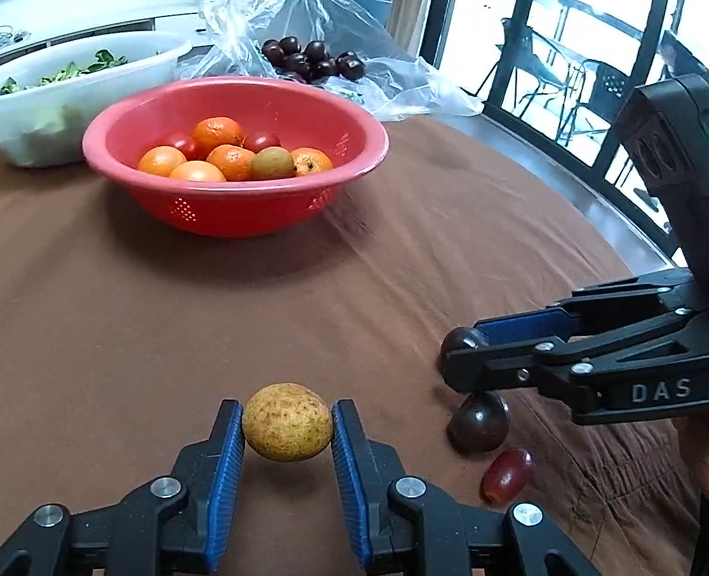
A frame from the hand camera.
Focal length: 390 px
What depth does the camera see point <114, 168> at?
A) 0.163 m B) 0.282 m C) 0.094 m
A
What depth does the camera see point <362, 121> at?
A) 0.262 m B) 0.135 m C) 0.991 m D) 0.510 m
A
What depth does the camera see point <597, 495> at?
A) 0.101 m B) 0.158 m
B
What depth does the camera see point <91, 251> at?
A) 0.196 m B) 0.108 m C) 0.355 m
A
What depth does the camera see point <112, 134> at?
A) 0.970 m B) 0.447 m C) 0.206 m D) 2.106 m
C
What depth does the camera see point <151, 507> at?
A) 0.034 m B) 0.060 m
B
